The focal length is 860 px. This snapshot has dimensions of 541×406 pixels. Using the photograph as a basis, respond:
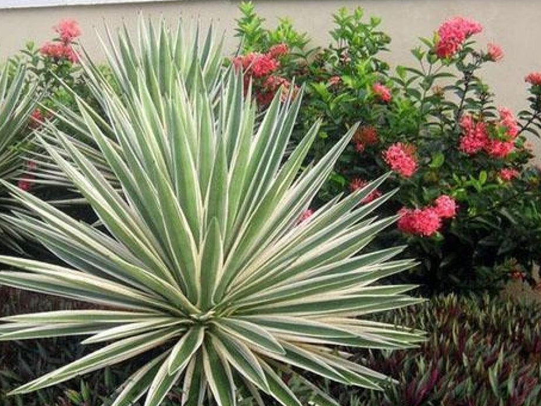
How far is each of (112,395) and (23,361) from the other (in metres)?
0.56

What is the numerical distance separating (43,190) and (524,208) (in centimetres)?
280

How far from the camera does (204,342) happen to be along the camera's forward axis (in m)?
3.24

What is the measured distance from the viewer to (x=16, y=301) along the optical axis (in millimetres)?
4392

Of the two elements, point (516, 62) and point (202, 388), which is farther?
point (516, 62)

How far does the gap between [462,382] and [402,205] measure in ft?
5.09

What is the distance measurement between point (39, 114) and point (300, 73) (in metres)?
1.76

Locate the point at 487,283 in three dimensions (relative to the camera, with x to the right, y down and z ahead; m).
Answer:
(1.19, 0.44, 4.69)

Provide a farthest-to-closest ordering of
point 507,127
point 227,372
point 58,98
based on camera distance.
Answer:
point 58,98 → point 507,127 → point 227,372

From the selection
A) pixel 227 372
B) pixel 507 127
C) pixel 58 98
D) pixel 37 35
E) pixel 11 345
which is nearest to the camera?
pixel 227 372

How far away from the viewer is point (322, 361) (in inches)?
126

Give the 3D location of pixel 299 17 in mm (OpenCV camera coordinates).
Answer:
(206, -1310, 6077)

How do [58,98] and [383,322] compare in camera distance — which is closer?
[383,322]

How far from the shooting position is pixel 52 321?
3.08m

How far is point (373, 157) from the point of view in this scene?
474 cm

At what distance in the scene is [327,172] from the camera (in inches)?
146

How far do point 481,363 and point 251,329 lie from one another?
1.02m

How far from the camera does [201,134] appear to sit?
128 inches

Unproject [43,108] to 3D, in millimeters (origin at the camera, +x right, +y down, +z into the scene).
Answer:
(-1369, -569, 5191)

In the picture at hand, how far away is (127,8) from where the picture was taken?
725 centimetres

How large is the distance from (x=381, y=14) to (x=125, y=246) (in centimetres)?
302

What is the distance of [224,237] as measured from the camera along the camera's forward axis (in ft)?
10.7

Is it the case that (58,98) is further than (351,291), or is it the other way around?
(58,98)
